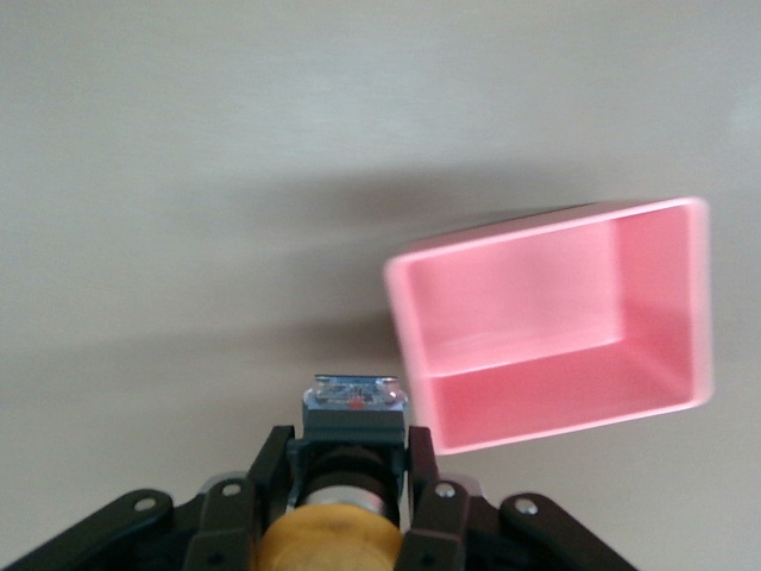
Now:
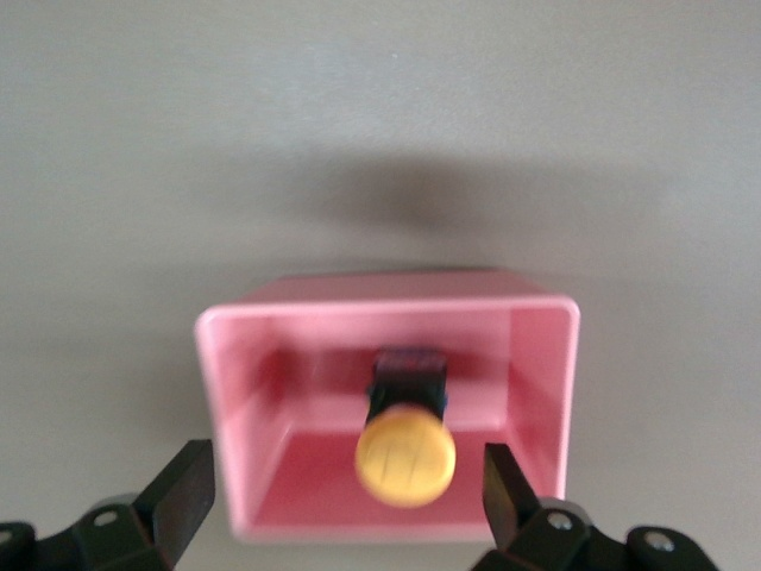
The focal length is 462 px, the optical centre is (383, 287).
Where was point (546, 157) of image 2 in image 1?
[620, 99]
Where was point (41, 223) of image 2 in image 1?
[193, 228]
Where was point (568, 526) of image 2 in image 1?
on the gripper
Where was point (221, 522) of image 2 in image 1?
hidden
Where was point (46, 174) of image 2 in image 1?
[196, 184]
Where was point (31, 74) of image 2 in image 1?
[179, 101]
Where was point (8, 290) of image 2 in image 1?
[169, 293]
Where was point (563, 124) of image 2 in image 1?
[631, 68]
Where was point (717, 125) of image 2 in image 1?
out of view
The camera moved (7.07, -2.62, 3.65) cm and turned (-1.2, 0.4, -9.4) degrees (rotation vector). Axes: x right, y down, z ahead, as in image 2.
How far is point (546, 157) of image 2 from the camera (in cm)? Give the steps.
Match in image 1: (620, 99)
Lens distortion: small
With the camera's turn undone = (620, 99) rotated by (1.2, -0.4, 9.4) degrees = (646, 130)
Disparity in x = 646 - 546 = 100 px
Pixels from centre = 646 - 383 = 263 px
Depth = (focal length · move right - pixels from centre · move ahead) / disparity = (462 · 7.07 - 263 · 3.65) / 100 = (3266.34 - 959.95) / 100 = 2306.39 / 100 = 23.1 cm
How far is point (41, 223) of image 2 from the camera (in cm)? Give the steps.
Match in image 1: (193, 228)
Lens distortion: small
With the camera's turn undone = (193, 228) rotated by (1.2, -0.4, 9.4) degrees = (202, 187)
Disparity in x = 202 - 41 = 161 px
Pixels from centre = 202 - 383 = -181 px
Depth = (focal length · move right - pixels from centre · move ahead) / disparity = (462 · 7.07 - (-181) · 3.65) / 161 = (3266.34 - (-660.65)) / 161 = 3926.99 / 161 = 24.4 cm
